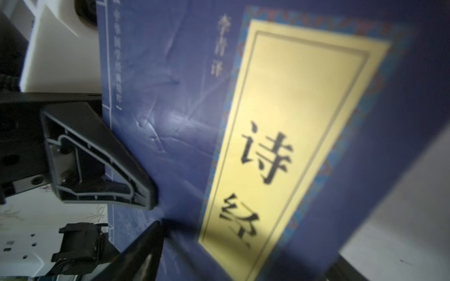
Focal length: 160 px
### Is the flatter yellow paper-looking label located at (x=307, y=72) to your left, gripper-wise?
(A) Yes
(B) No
B

